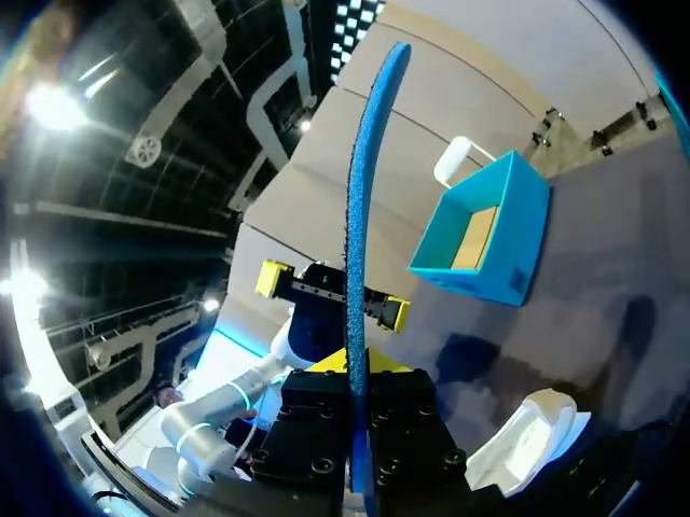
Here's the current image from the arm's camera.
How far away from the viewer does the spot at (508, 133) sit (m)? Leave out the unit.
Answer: 1.491
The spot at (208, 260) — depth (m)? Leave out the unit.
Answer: 5.320
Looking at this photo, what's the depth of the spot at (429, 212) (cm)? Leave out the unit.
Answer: 189.2
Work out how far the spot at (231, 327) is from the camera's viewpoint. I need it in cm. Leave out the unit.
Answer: 185.3
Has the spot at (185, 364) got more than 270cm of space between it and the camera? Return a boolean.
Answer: true
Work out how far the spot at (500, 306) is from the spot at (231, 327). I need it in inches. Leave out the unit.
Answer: 84.8
